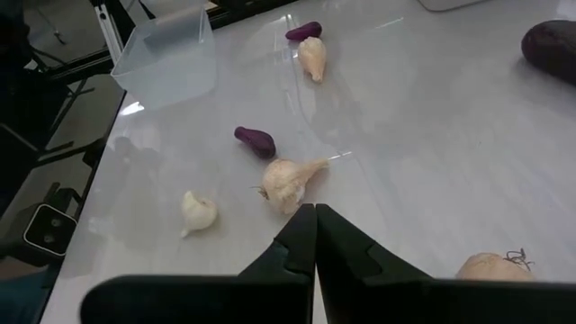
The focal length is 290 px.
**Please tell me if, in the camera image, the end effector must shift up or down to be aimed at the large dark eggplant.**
Up.

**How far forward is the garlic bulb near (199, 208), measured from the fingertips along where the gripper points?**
About 12.3cm.

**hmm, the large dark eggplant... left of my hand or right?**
Right.

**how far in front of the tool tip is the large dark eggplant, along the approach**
About 19.4cm.

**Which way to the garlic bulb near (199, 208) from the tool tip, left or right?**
Left.

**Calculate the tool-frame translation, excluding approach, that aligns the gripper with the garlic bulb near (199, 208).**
8.7cm left and 6.8cm down.

